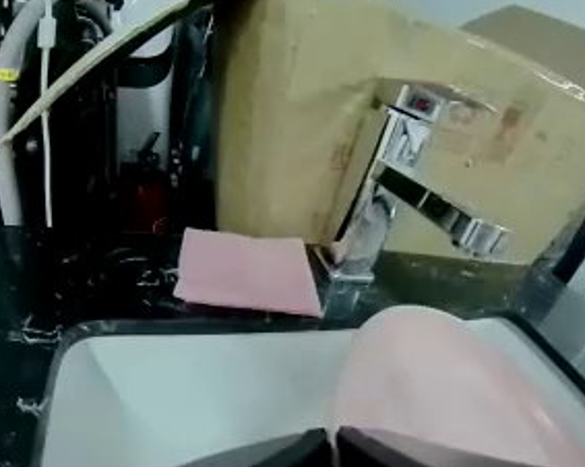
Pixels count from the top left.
(1) please estimate depth for the point at column 149, row 230
Roughly is fine.
Solution: 796 millimeters
(2) What's the camera depth reading for the point at column 552, row 187? Roughly is fine.
Solution: 352 millimeters
(3) What's the camera's distance to the point at column 265, row 46? Roughly is fine.
Solution: 234 millimeters
(4) What distance separates the point at column 381, row 306 from the camera? Roughly is fine.
Solution: 261 millimeters
(5) The point at column 451, row 201 or the point at column 486, row 34, which one's closer?
Solution: the point at column 451, row 201
(6) Measure the point at column 486, row 34 to the point at column 381, row 306, straight line. Roughly is fine.
Solution: 784 millimeters
